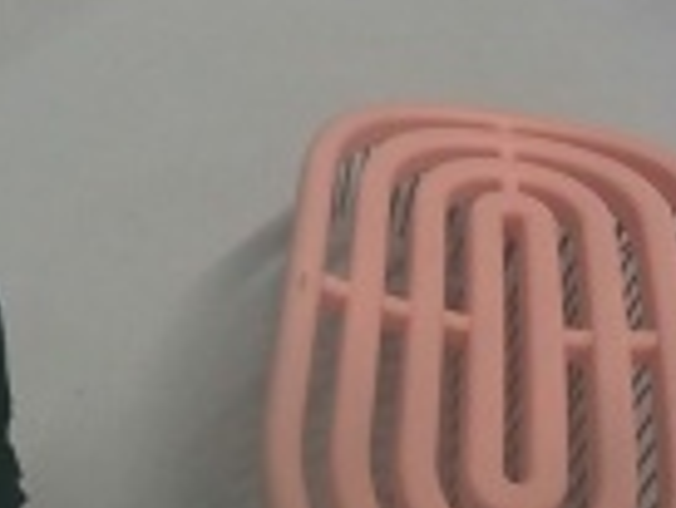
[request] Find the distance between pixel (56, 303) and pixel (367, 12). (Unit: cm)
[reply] Approx. 11 centimeters
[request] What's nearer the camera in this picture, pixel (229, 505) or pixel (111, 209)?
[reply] Pixel (229, 505)
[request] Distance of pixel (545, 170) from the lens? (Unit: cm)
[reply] Approx. 19 centimeters
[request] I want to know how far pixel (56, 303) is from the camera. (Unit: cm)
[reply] Approx. 20 centimeters
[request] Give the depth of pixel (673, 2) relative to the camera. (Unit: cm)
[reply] Approx. 28 centimeters
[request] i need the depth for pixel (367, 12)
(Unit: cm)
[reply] Approx. 26 centimeters
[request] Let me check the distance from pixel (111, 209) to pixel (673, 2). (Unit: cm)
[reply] Approx. 16 centimeters
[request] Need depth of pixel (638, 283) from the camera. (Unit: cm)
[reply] Approx. 17 centimeters
